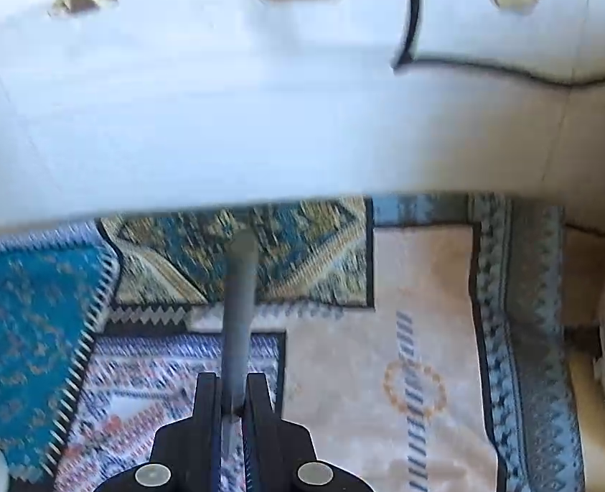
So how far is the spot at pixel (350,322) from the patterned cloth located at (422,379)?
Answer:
7.7 centimetres
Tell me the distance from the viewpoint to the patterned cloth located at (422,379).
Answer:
32.6 centimetres
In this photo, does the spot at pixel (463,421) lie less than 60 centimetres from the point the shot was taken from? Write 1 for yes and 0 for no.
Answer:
1
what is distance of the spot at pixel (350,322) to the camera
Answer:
36.3 centimetres
